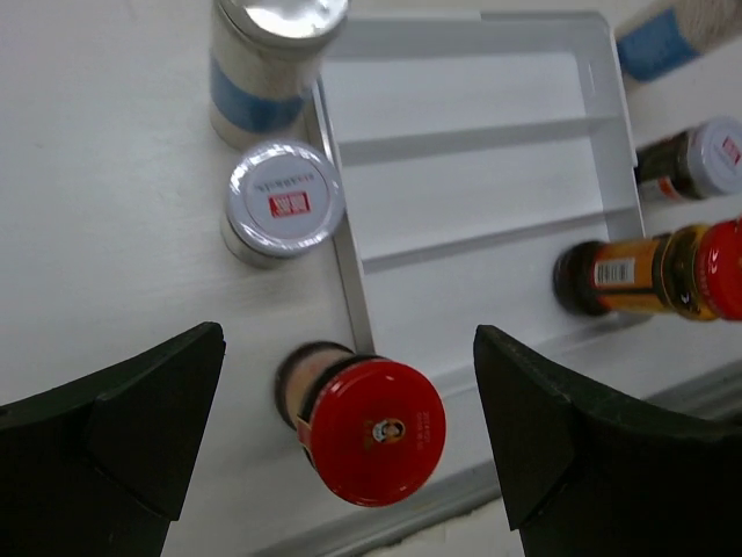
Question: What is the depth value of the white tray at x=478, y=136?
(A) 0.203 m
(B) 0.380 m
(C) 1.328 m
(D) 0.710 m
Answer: (B) 0.380 m

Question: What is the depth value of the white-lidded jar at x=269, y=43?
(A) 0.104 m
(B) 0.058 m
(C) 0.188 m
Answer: (C) 0.188 m

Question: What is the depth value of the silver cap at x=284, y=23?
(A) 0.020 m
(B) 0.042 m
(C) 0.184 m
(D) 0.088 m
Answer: (C) 0.184 m

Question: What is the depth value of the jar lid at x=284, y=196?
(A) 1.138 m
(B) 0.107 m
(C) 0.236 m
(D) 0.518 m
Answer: (C) 0.236 m

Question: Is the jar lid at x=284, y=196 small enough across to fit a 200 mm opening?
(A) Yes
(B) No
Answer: (A) Yes

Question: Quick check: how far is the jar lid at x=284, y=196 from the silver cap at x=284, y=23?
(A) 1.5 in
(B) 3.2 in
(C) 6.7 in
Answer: (B) 3.2 in

